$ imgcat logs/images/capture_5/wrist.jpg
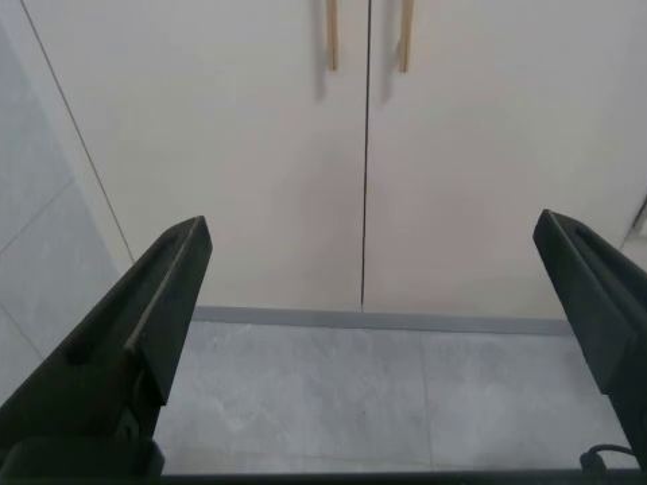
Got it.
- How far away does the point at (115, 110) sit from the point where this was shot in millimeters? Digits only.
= 622
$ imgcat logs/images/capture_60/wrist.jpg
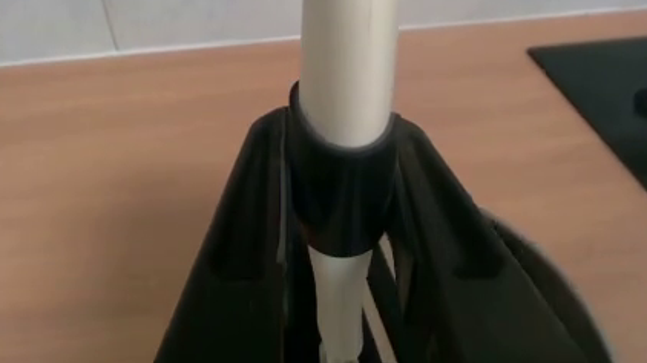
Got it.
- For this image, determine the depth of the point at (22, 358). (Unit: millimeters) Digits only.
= 343
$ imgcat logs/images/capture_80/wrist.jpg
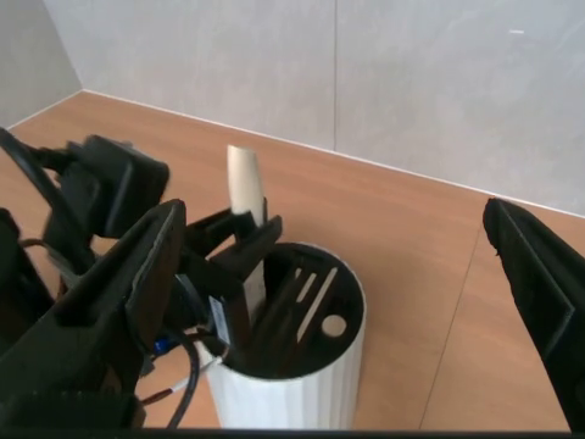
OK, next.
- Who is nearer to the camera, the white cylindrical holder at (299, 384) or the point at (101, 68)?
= white cylindrical holder at (299, 384)
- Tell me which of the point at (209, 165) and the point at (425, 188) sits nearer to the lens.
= point at (425, 188)
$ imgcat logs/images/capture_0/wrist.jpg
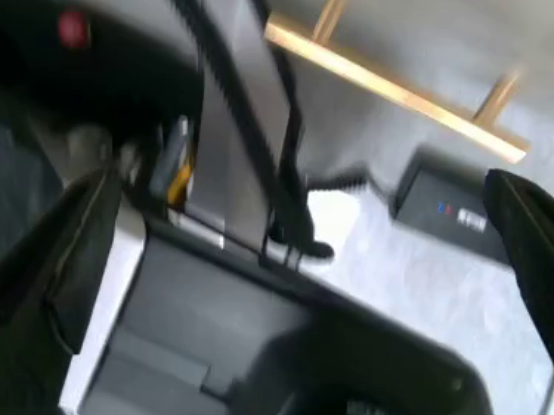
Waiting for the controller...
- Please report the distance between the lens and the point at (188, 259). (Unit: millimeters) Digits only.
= 275
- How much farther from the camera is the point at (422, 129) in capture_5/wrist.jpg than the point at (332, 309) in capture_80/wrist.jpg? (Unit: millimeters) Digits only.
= 262
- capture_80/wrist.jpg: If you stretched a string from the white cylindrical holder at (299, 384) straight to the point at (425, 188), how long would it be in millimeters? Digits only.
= 558
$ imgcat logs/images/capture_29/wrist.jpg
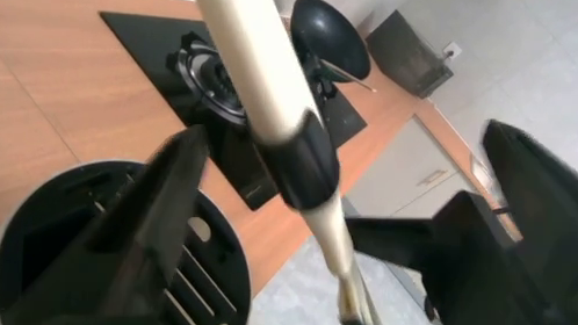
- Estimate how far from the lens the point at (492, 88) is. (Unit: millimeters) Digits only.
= 1978
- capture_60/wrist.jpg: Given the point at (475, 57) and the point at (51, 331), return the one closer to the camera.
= point at (51, 331)
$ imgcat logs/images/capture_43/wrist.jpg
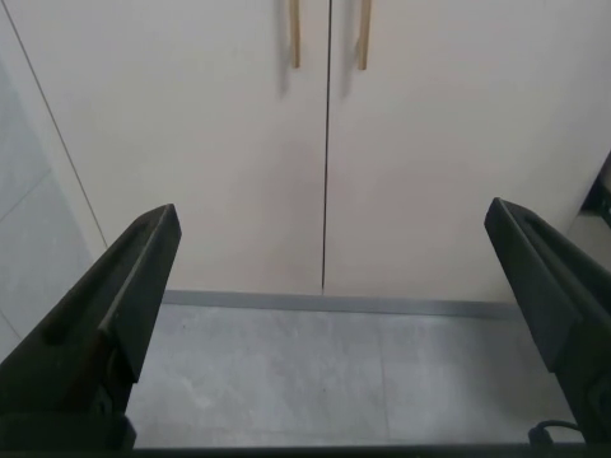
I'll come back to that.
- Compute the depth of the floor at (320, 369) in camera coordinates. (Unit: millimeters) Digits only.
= 876
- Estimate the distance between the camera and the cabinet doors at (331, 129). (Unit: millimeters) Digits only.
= 623
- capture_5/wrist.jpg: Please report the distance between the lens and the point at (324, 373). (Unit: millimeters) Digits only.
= 905
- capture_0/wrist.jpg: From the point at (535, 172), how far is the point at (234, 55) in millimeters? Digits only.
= 532
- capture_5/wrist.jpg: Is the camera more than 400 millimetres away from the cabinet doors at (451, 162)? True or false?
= true
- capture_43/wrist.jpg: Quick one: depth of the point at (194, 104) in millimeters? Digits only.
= 605
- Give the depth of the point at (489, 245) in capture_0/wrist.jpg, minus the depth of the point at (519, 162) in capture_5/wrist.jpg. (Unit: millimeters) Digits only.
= 131
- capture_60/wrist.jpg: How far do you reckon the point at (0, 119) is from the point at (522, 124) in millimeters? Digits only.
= 565
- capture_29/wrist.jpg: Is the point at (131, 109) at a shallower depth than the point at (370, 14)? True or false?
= true
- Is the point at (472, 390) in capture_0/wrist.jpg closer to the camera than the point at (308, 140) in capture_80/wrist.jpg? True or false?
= true
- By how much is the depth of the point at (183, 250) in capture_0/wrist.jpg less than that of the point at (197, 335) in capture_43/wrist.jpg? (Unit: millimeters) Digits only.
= 662
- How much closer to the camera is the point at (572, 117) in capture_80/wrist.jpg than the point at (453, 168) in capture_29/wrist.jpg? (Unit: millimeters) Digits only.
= 1367
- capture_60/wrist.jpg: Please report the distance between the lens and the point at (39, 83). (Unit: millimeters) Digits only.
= 542
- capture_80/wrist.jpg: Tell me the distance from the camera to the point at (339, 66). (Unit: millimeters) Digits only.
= 713
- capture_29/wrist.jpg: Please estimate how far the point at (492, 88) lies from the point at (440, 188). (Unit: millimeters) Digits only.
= 626
